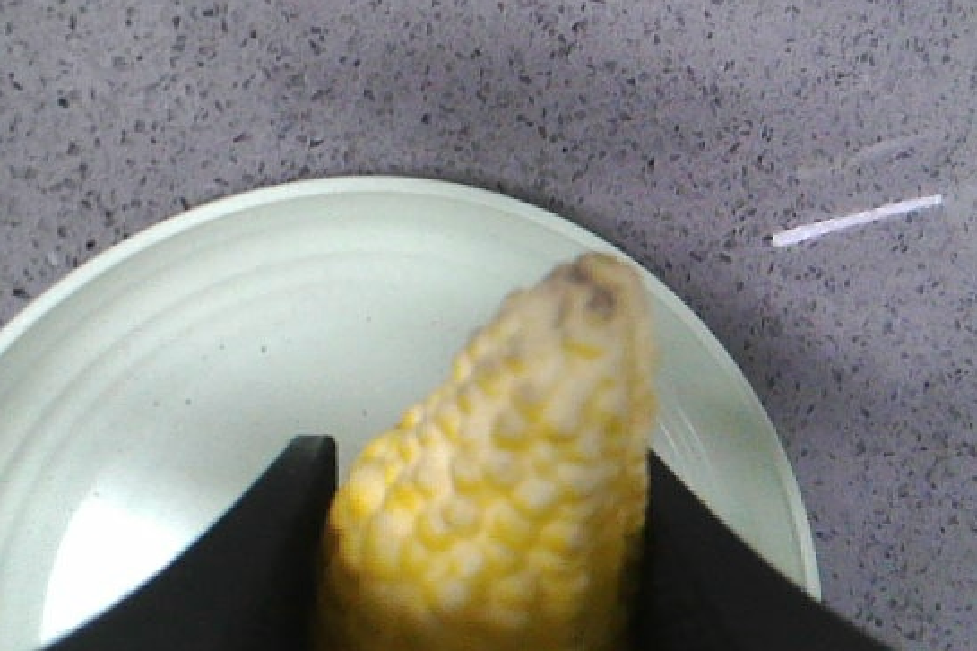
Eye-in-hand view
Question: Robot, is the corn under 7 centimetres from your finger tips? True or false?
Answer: True

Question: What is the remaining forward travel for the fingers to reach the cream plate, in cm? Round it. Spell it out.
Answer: Eight centimetres

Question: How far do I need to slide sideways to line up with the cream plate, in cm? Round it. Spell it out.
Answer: Left: four centimetres

